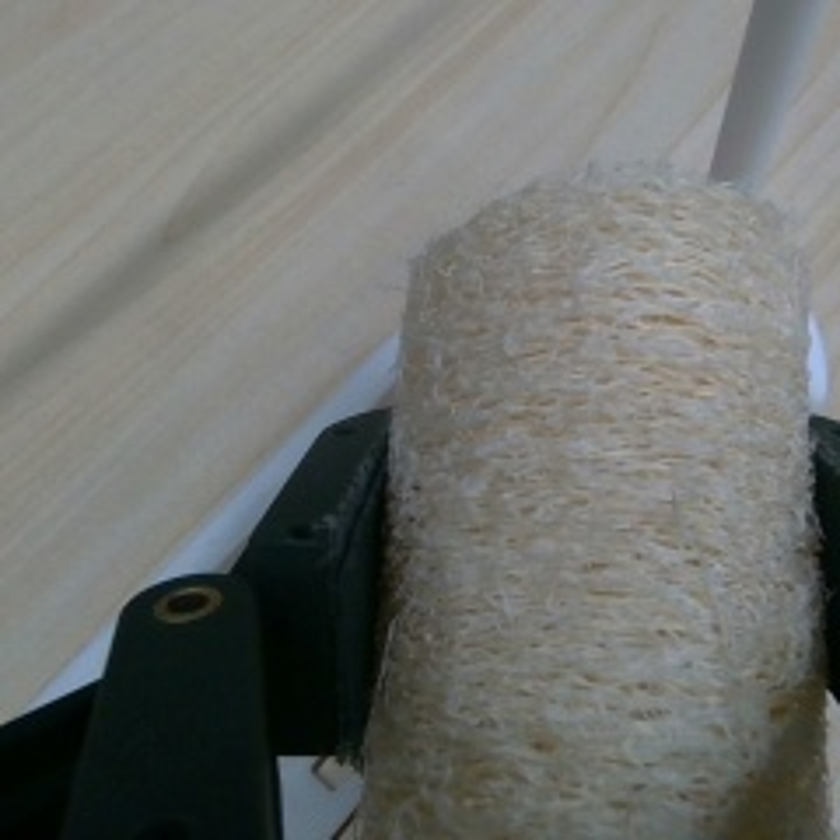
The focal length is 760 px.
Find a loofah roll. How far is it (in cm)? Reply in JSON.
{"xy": [596, 708], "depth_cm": 5.5}
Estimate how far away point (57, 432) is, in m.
0.14
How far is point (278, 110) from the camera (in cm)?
16.6
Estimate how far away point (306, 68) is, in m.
0.17
